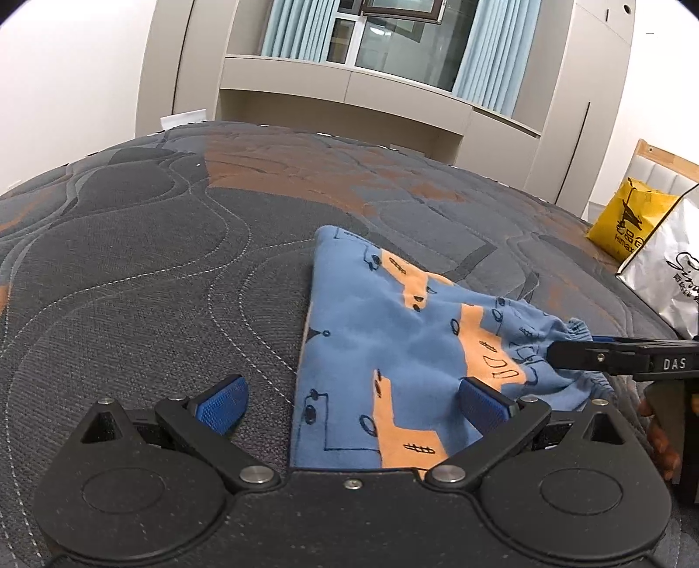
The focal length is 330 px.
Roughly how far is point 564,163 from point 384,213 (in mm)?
1858

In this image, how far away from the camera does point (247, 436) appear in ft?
0.46

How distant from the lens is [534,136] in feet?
5.08

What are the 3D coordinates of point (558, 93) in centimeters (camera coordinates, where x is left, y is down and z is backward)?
(-120.4, -122.3, -135.9)

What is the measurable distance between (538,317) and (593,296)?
34.1cm

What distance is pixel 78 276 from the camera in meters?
0.19

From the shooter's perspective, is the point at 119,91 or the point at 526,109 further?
the point at 526,109

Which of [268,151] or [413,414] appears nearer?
[413,414]

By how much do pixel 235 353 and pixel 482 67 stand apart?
2373 mm

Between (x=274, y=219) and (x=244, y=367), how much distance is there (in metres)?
0.22

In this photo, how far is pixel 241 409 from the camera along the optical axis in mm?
134

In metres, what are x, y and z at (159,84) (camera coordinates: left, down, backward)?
(1.126, -1.234, -1.310)

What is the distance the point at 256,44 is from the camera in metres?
1.57

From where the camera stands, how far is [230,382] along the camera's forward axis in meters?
0.13

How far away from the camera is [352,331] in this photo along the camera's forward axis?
0.517ft

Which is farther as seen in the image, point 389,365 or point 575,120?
point 575,120

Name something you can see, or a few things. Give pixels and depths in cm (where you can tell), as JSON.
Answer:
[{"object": "yellow bag", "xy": [629, 223], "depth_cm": 63.3}, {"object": "waistband", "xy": [581, 385], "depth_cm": 17.6}, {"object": "curtained window", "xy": [393, 39]}, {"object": "grey quilted mattress", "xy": [153, 261], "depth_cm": 23.4}, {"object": "silver bag", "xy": [673, 271]}]

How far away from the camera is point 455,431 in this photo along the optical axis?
13.0 cm
